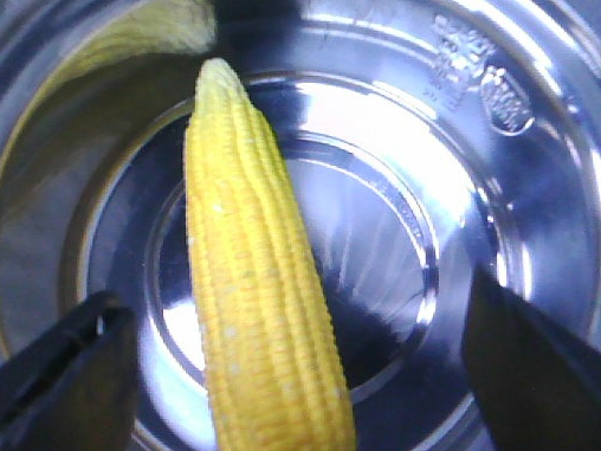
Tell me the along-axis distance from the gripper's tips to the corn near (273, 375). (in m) The corn near (273, 375): 0.063 metres.
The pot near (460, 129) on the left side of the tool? No
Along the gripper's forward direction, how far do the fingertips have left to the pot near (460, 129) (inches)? The pot near (460, 129) is 6.0 inches ahead.
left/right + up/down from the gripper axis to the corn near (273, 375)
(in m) The gripper should go 0.007 metres to the left and 0.064 metres down.
